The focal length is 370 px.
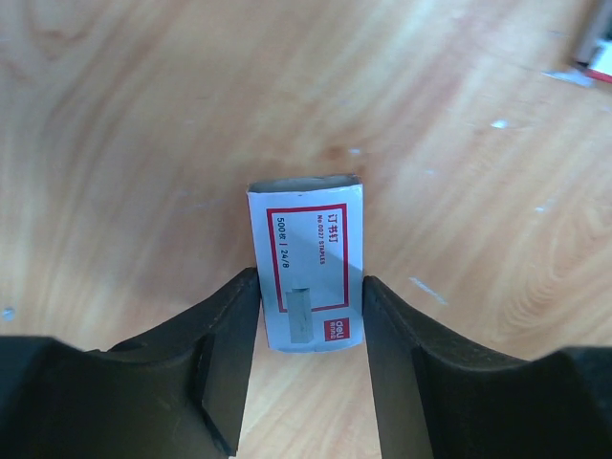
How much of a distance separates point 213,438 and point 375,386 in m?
0.051

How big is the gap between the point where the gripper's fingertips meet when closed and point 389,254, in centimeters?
3.4

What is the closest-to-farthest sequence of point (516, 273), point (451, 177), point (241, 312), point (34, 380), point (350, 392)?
point (34, 380)
point (241, 312)
point (451, 177)
point (516, 273)
point (350, 392)

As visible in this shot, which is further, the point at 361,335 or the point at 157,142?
the point at 361,335

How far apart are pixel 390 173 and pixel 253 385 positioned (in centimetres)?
11.9

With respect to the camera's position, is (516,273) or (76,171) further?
(516,273)

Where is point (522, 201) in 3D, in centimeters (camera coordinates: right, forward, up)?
(8.1, 14.3, 1.2)

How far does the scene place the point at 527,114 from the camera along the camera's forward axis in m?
0.129

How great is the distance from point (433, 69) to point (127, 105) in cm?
10.0

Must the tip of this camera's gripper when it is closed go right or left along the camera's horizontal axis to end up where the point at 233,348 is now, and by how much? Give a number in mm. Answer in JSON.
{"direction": "left", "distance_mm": 21}

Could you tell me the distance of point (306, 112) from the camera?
12.5cm

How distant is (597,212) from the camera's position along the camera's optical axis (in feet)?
0.483

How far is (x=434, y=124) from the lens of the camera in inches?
5.07

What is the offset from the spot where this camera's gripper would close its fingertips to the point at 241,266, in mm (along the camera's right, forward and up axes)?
(-27, 0, 5)

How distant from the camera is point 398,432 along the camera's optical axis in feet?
0.271

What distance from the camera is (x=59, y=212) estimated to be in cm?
13.5

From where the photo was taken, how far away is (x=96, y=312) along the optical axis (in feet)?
0.509

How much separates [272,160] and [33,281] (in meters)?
0.108

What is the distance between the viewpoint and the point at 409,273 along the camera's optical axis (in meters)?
0.156

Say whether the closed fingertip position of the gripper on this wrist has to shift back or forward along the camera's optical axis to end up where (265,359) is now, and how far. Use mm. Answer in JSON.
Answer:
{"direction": "forward", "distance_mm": 23}

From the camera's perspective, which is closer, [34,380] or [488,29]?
[34,380]

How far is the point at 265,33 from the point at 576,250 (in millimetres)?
148

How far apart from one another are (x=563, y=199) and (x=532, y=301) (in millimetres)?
49

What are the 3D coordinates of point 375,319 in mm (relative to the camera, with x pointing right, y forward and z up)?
(19, 115, -27)

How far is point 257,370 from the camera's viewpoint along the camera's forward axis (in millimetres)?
175

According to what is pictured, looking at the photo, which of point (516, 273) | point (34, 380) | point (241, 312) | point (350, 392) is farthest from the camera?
point (350, 392)

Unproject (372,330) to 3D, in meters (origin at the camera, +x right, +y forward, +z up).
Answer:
(0.020, 0.121, -0.031)
